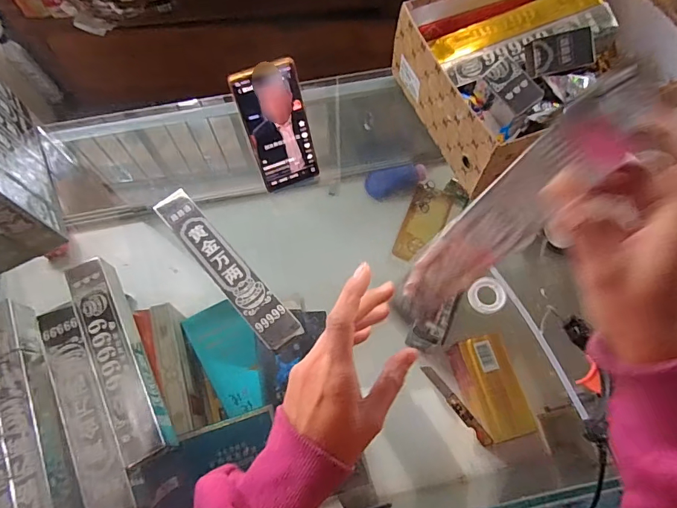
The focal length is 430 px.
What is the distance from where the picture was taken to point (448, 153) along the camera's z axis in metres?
0.56

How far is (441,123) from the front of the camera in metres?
0.55

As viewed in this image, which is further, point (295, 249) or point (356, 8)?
point (356, 8)

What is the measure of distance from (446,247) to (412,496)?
47.2 cm

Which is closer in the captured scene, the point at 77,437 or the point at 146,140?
the point at 77,437

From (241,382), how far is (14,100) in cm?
49.6

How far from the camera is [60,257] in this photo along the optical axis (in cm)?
78.5

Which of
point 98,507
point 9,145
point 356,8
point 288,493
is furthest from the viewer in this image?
point 356,8

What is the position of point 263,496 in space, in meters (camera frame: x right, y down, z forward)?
(-0.050, 0.164, 0.292)

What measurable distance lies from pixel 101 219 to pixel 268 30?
3.083 ft

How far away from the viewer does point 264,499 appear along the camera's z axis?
291 millimetres

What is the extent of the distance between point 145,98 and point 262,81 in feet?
4.46

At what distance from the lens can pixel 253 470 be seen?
0.31m

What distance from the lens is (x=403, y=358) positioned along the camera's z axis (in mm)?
316

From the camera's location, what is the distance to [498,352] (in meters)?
0.64

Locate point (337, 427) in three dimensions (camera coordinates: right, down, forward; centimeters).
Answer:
(-0.1, 11.5, 28.7)

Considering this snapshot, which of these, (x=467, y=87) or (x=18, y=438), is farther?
(x=467, y=87)

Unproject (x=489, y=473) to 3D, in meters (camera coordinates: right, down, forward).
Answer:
(0.225, 0.327, 0.645)

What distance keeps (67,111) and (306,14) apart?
2.964 feet

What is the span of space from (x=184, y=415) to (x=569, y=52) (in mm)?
662

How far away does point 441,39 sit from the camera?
572 millimetres

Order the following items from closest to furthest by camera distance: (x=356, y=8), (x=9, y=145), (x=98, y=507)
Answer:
(x=98, y=507), (x=9, y=145), (x=356, y=8)

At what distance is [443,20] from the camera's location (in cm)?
57.8
